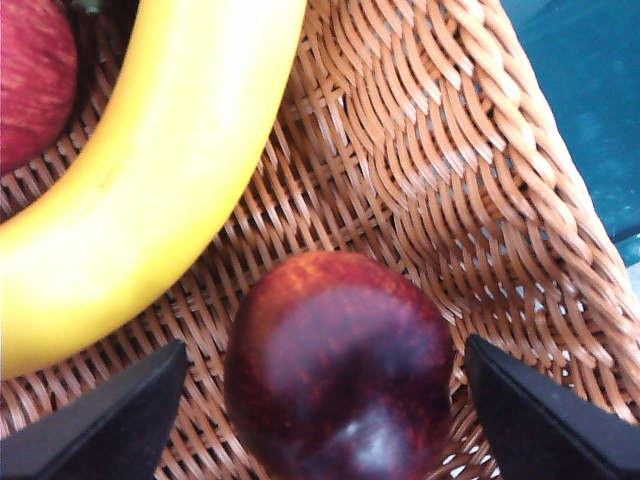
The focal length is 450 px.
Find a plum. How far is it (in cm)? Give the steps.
Pixel: (341, 365)
Opposite edges: (225, 365), (452, 365)
Size in pixels = 452 - 225 = 227 px
Actual size ≈ 5.4 cm
Distance from the camera = focal length * actual size / size in pixels = 450 * 5.4 / 227 = 10.7 cm
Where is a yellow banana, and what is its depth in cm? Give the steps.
Pixel: (149, 169)
Opposite edges: (85, 146), (219, 229)
Size in pixels = sqrt((219 - 85)^2 + (229 - 146)^2) = 158 px
Actual size ≈ 4.1 cm
Distance from the camera = focal length * actual size / size in pixels = 450 * 4.1 / 158 = 11.7 cm
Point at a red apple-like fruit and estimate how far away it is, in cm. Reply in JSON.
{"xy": [31, 81], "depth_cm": 11.1}
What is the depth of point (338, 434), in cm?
9.6
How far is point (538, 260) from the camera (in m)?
0.115
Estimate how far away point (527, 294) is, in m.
0.123
